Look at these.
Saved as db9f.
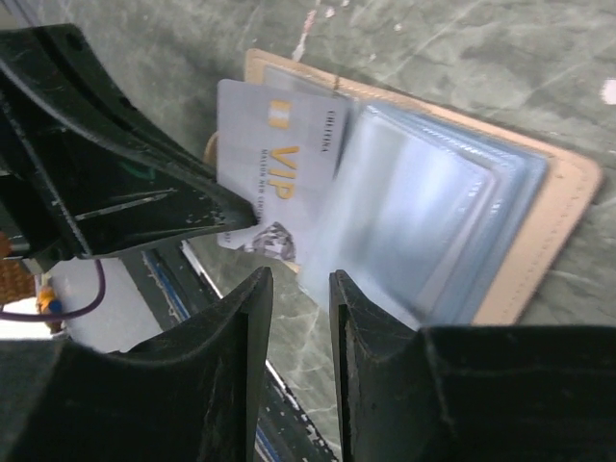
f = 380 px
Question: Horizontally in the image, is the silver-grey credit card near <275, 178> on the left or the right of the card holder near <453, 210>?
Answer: left

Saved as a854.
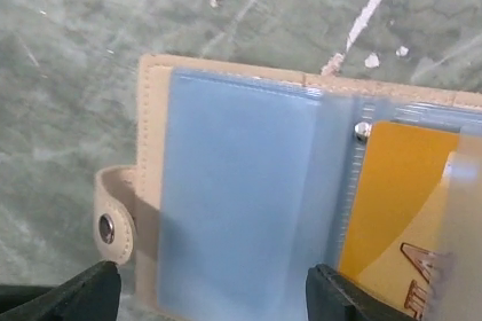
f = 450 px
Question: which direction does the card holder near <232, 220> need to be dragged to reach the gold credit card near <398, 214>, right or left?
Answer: right

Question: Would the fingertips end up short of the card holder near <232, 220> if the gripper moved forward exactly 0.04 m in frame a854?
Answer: No.

